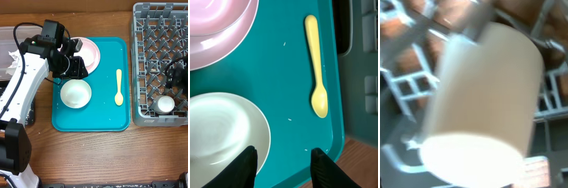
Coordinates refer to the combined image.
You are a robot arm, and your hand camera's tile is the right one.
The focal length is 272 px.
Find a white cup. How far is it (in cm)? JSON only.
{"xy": [484, 102], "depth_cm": 14.3}
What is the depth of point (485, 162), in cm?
14.4
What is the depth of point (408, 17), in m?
0.215
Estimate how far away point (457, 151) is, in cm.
14.1
